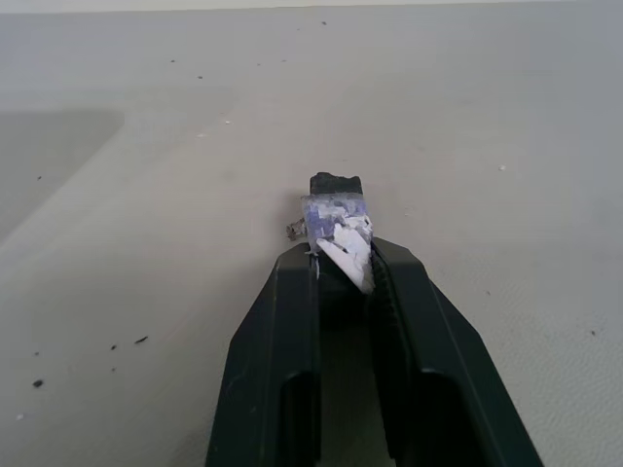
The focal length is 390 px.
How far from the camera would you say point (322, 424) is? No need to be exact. 7 centimeters
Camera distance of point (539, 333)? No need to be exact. 9 centimeters
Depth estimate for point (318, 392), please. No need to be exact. 6 centimeters
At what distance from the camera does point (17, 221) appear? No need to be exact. 12 centimeters
